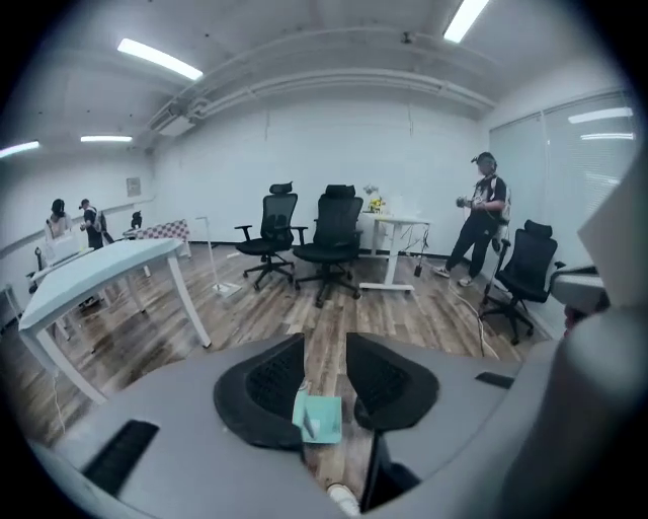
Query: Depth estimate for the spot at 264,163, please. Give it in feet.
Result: 7.7 feet
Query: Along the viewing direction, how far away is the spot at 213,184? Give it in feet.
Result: 8.6 feet
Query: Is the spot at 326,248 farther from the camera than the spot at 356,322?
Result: Yes
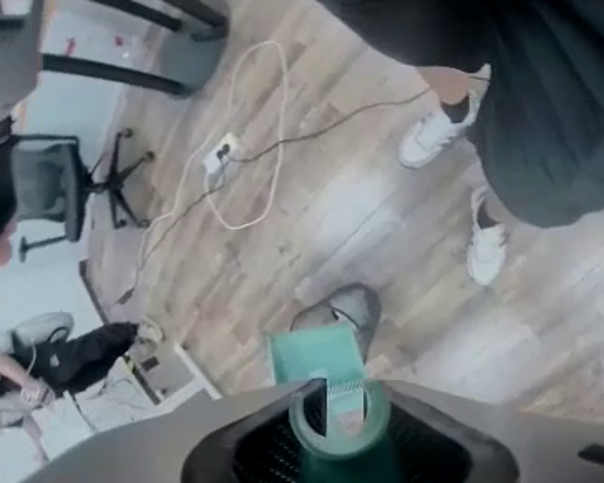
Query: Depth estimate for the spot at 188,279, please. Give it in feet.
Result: 4.5 feet
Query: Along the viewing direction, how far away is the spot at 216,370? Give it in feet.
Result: 4.6 feet
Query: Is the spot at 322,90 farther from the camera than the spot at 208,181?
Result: No
